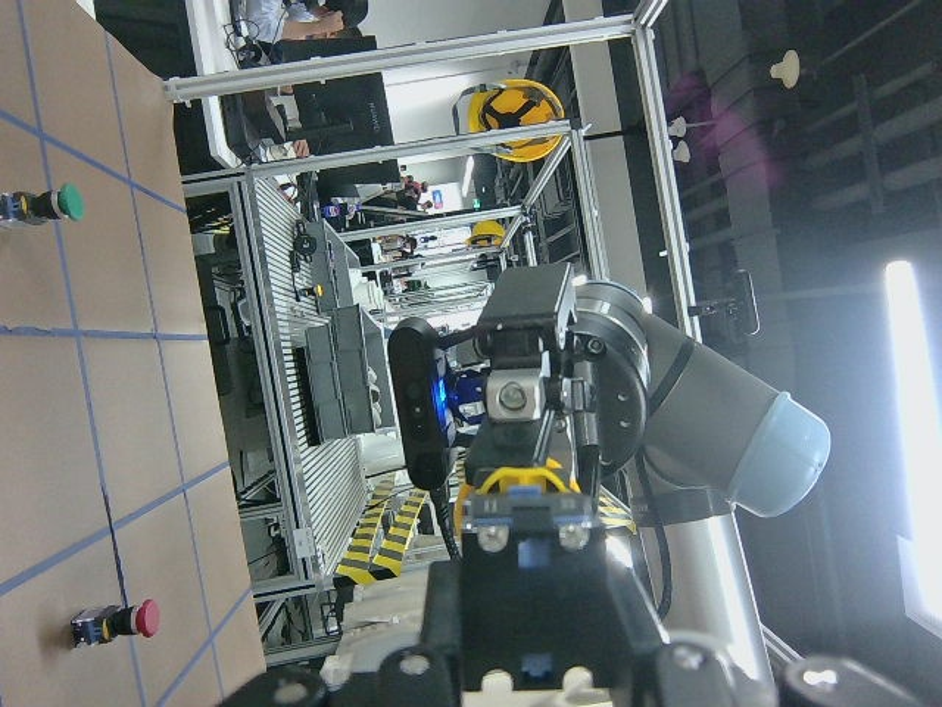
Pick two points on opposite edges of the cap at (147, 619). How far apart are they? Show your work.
Real span ≈ 3.7 cm
Opposite edges: (147, 600), (147, 637)
Span in the image = 637 - 600 = 37 px
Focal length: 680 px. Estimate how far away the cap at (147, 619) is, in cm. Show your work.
Depth = focal length · real span / span in the image = 680 · 3.7 / 37 = 68.0 cm
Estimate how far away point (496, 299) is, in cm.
26.1
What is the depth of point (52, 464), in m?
0.722
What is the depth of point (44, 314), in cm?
75.4
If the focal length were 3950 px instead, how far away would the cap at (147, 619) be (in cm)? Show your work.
Depth = focal length · real span / span in the image = 3950 · 3.7 / 37 = 395.0 cm
